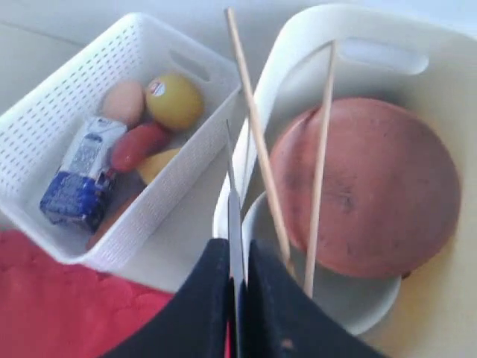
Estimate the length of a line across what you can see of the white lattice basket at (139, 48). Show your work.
Real size ~ 22.2 cm
Opposite edges: (26, 234), (190, 38)
Size in the image = sqrt((190 - 26)**2 + (234 - 38)**2) = 256 px
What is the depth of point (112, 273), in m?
0.33
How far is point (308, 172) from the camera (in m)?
0.31
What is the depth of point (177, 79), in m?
0.38
